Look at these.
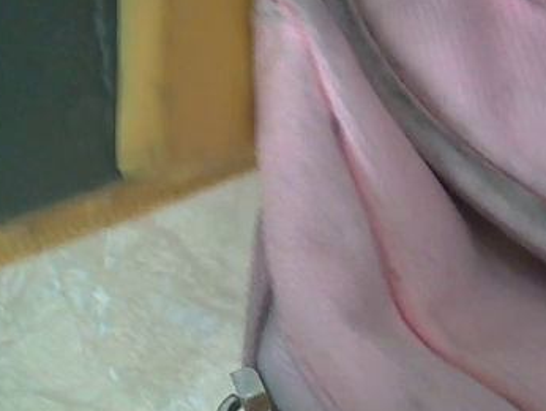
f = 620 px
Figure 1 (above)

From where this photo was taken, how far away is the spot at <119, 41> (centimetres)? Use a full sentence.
Looking through the camera, the spot at <119, 41> is about 6.1 cm away.

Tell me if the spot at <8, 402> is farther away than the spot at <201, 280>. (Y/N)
Y

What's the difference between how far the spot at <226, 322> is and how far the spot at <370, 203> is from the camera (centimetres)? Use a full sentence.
Relative to the spot at <370, 203>, the spot at <226, 322> is further back by 7.4 cm.

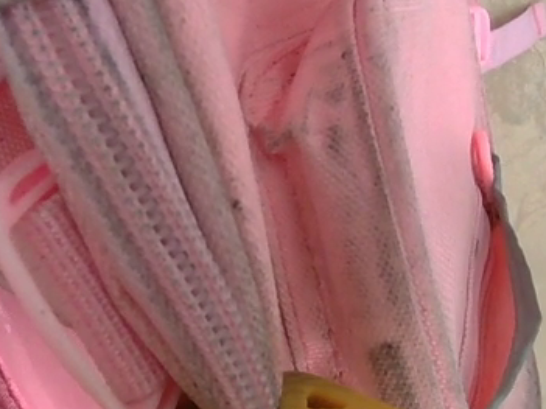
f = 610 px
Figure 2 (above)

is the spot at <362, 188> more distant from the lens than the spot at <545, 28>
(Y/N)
N

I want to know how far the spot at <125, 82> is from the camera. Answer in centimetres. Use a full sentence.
In camera coordinates, the spot at <125, 82> has a depth of 6.2 cm.

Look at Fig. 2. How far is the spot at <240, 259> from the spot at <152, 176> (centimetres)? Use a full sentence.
In the real scene, the spot at <240, 259> and the spot at <152, 176> are separated by 1.4 cm, point to point.

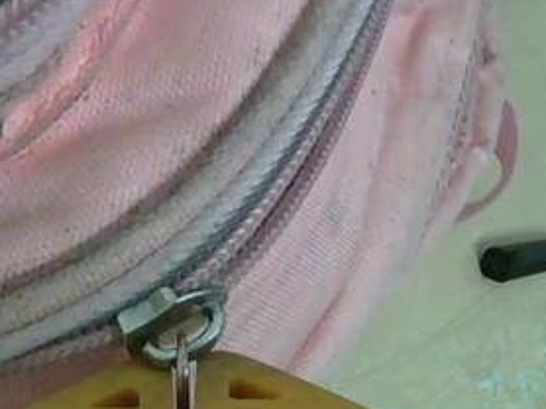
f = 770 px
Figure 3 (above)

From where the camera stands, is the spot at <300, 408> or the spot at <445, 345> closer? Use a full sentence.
Of the spot at <445, 345> and the spot at <300, 408>, the one nearer the lens is the spot at <300, 408>.

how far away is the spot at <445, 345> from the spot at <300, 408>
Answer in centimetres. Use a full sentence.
The estimated distance from the spot at <445, 345> to the spot at <300, 408> is 19.6 cm.

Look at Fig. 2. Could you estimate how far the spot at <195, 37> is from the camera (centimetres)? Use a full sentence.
The scene depth at the spot at <195, 37> is 6.8 cm.

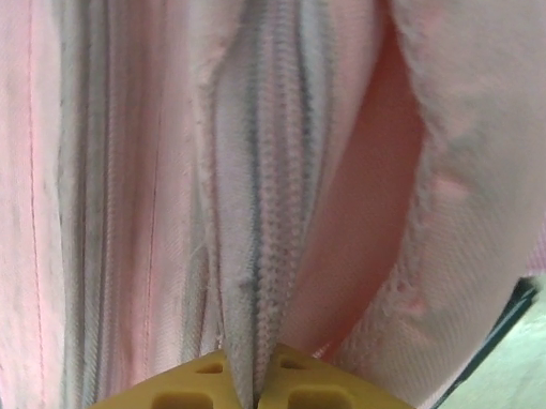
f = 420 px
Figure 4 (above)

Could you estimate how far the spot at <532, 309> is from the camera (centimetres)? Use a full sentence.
From where the picture was taken, the spot at <532, 309> is about 15.5 cm away.

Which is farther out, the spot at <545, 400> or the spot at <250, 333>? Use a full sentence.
Of the spot at <545, 400> and the spot at <250, 333>, the more distant from the viewpoint is the spot at <545, 400>.

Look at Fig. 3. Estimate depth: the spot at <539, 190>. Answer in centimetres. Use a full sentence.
The spot at <539, 190> lies at roughly 30.8 cm from the camera.

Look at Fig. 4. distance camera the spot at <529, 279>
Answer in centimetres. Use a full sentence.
The z-distance from the camera to the spot at <529, 279> is 15.3 cm.

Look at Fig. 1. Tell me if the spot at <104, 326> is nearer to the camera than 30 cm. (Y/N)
Y

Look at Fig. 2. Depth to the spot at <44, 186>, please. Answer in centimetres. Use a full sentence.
The spot at <44, 186> lies at roughly 6.7 cm from the camera.

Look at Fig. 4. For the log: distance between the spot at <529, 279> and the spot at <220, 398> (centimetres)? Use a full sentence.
Between the spot at <529, 279> and the spot at <220, 398>, the distance is 13.1 cm.

